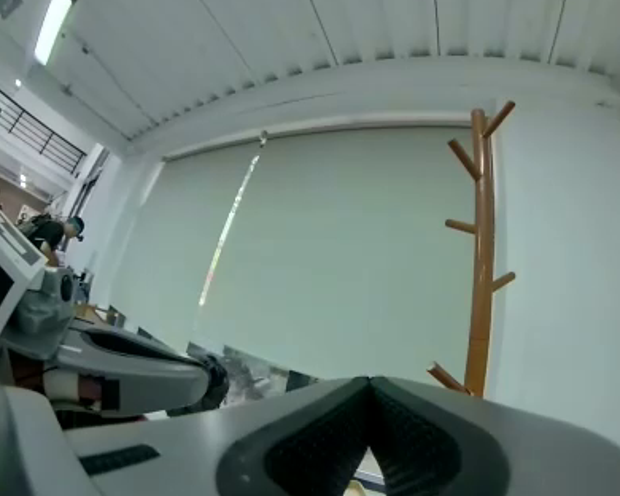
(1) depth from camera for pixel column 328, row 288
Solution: 1270 millimeters
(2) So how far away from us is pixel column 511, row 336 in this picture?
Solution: 627 millimeters
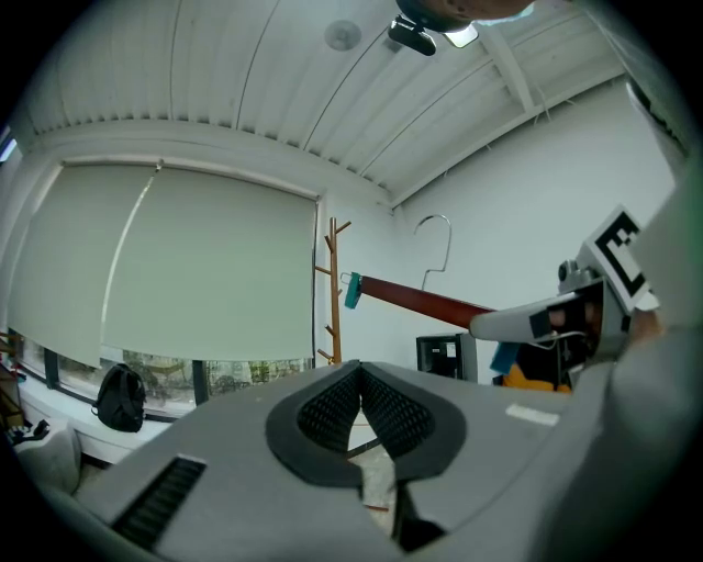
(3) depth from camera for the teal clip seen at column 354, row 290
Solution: 272 millimeters
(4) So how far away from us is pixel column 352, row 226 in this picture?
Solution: 1685 millimeters
